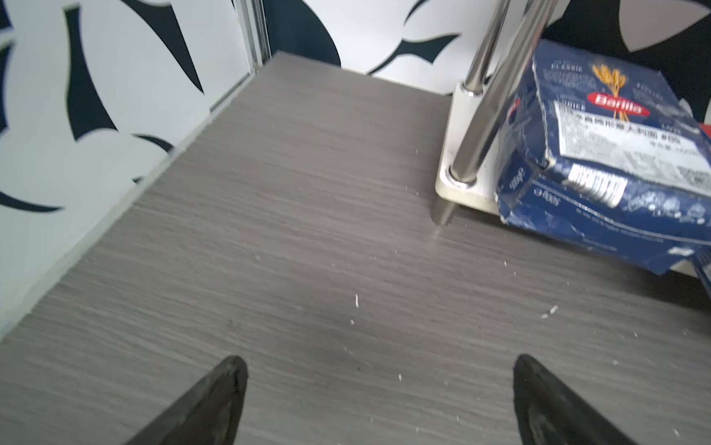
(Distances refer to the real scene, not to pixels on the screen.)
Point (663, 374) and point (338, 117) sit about 17 in from each other.
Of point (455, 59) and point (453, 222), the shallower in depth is point (453, 222).
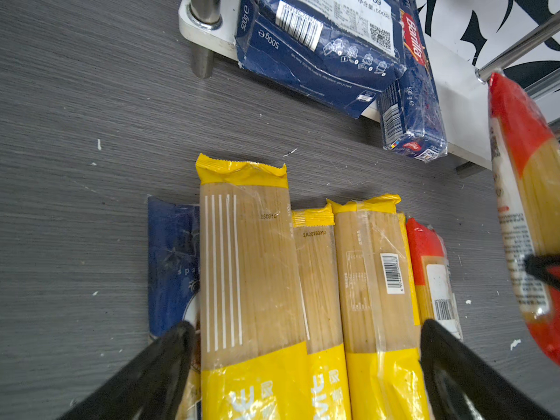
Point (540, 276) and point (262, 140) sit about 11 in from each other.
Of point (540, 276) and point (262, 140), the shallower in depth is point (540, 276).
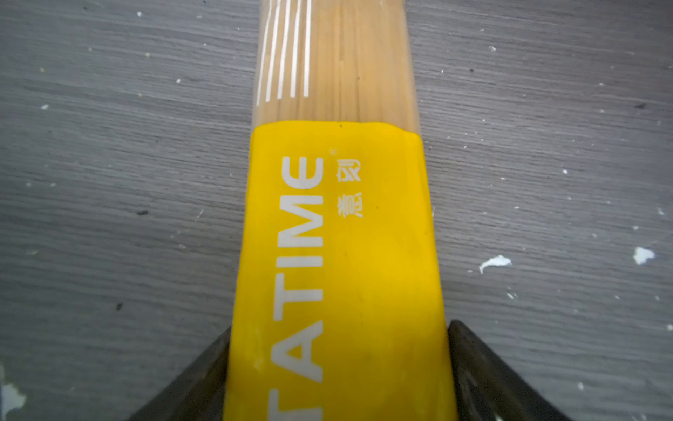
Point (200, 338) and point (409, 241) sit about 4 in from each other.
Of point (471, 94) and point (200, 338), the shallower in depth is point (200, 338).
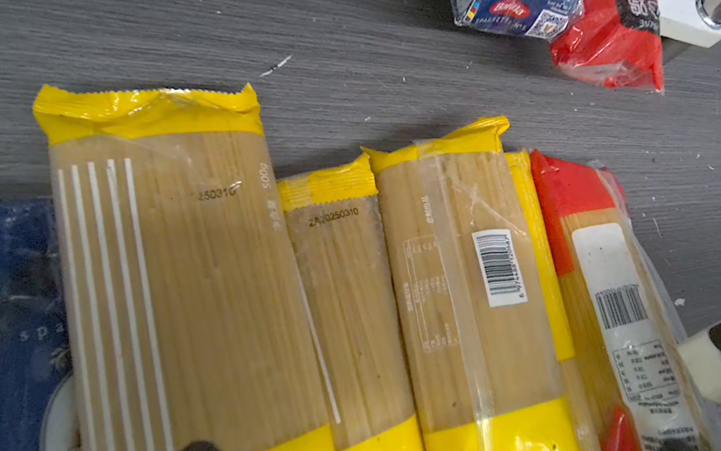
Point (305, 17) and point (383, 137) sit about 3 in from each other.
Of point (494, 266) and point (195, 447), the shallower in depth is point (195, 447).
